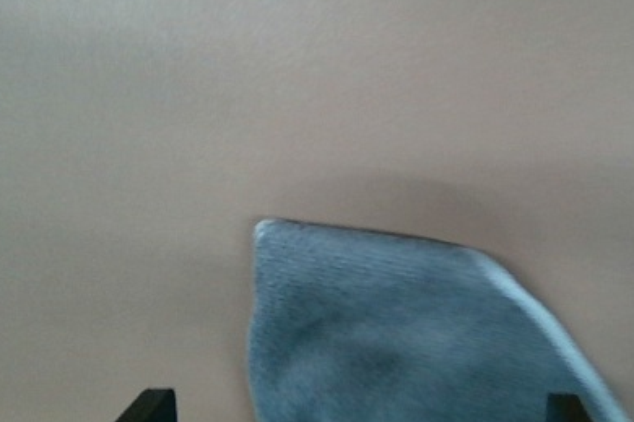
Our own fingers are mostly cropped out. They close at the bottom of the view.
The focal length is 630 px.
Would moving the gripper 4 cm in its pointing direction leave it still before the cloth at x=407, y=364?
Yes.
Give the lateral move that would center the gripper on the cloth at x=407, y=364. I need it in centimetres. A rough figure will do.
right 1
